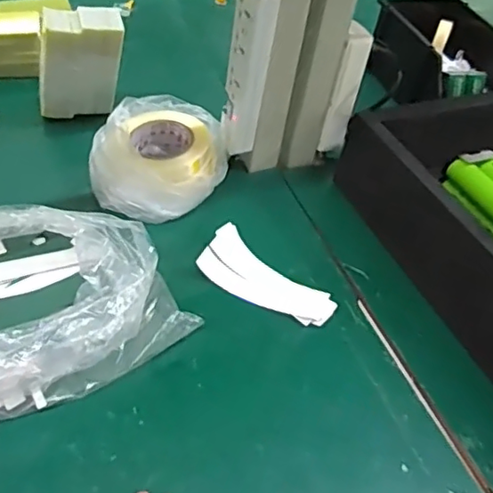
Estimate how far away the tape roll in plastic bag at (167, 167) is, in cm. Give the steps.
Edge pixels: (88, 159), (228, 159)
Physical size ≈ 18.2 cm
Size in pixels = 228 − 88 = 140 px
Focal length ≈ 580 px
Distance from the camera = focal length × physical size ÷ size in pixels = 580 × 18.2 ÷ 140 = 75.4 cm
